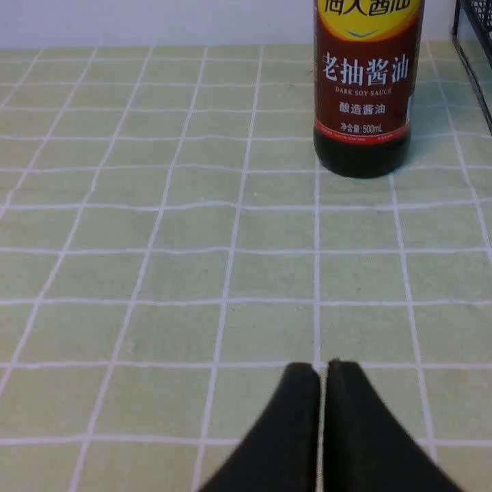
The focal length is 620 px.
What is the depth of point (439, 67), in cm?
51.2
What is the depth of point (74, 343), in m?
0.307
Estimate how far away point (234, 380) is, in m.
0.290
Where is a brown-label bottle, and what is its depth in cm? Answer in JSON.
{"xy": [368, 29], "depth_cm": 33.3}
